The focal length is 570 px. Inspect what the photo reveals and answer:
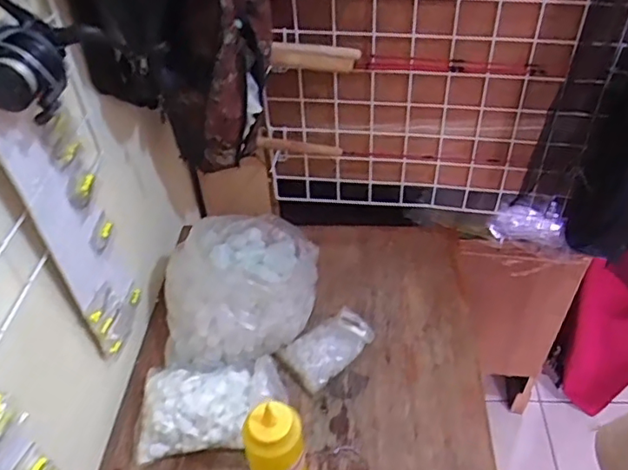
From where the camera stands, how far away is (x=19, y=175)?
1.671 ft

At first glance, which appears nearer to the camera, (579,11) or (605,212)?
(579,11)

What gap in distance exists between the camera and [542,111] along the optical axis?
33.37 inches

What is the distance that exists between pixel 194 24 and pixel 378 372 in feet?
1.654

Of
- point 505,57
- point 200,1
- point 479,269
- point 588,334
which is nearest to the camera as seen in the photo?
point 200,1

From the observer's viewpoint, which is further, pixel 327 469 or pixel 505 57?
pixel 505 57

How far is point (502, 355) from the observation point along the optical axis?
52.21 inches

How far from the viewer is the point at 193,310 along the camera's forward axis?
789 millimetres

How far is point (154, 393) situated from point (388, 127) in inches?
21.02

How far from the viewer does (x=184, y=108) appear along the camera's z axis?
77.0cm

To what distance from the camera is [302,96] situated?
0.901m

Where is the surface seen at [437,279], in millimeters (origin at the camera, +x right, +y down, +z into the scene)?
(197, 71, 891)

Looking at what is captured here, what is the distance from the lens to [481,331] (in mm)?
1261

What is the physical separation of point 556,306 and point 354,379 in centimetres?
65.9

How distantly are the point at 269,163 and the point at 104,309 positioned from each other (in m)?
0.416

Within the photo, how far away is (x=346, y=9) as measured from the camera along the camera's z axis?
2.590ft

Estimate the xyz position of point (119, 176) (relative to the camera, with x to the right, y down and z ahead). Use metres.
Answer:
(-0.259, -0.078, 0.777)

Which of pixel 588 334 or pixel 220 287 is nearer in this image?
pixel 220 287

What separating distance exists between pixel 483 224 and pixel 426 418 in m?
0.442

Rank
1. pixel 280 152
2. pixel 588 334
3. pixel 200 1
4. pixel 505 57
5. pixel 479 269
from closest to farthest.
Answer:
pixel 200 1 → pixel 505 57 → pixel 280 152 → pixel 479 269 → pixel 588 334

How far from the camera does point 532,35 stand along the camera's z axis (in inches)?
30.10

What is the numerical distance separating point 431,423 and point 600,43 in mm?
563

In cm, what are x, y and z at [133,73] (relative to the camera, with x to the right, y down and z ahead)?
(-20.0, -18.0, 64.5)
